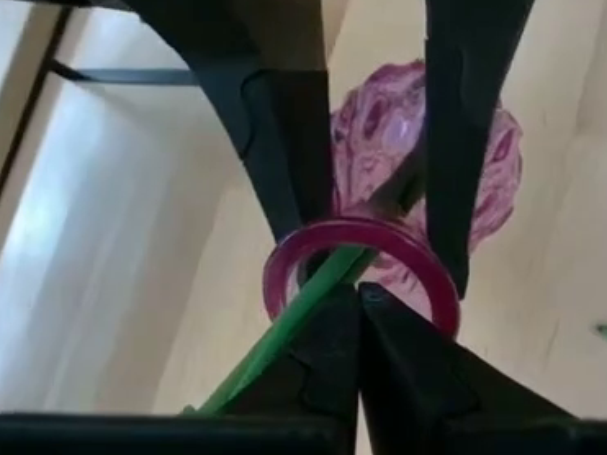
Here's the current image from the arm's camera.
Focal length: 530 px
What's the distance to the surface at (40, 365) from the camera position? Use meters.
From the viewpoint of this photo, the surface at (40, 365) is 0.375 m away.
What's the distance to the surface at (437, 254) from the camera position? Use meters.
From the viewpoint of this photo, the surface at (437, 254) is 0.107 m away.
What's the distance to the surface at (331, 359) from the camera position? Use meters.
From the viewpoint of this photo, the surface at (331, 359) is 0.072 m away.
What's the distance to the surface at (18, 367) from the camera position? Use meters.
From the viewpoint of this photo, the surface at (18, 367) is 0.386 m away.
What's the distance to the surface at (449, 12) from the camera position? Use meters.
From the viewpoint of this photo, the surface at (449, 12) is 0.085 m away.
What's the distance to the surface at (97, 316) from the camera position? Use meters.
From the viewpoint of this photo, the surface at (97, 316) is 0.360 m away.
I'd like the distance from the camera to the surface at (133, 84). Use meters.
The distance between the lens and the surface at (133, 84) is 0.406 m.
